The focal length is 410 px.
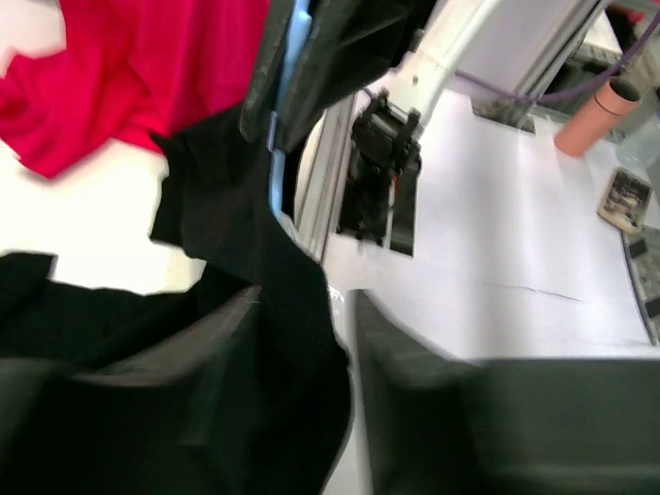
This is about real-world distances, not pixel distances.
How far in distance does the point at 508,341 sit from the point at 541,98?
491mm

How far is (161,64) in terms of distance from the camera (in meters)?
0.540

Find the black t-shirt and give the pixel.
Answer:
[238,227]

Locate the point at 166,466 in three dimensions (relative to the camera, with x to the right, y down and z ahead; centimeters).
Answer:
(-2.5, 3.4, 6.4)

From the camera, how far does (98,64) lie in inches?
22.80

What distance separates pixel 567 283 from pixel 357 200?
34.7 centimetres

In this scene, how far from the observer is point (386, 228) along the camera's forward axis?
589mm

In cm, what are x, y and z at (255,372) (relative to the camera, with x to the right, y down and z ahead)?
(-2.1, 3.8, 12.6)

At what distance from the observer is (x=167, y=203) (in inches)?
20.45

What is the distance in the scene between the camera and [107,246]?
1.588ft

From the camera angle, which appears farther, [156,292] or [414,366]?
[156,292]

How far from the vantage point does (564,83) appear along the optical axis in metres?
0.860

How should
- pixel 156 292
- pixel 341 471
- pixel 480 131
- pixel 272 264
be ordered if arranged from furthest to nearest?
1. pixel 480 131
2. pixel 156 292
3. pixel 341 471
4. pixel 272 264

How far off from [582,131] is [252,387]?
2.724 ft

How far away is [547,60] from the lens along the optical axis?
67.0cm

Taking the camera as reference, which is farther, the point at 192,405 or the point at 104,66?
the point at 104,66

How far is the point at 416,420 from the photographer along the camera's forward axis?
0.049m

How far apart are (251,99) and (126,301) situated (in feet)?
1.286
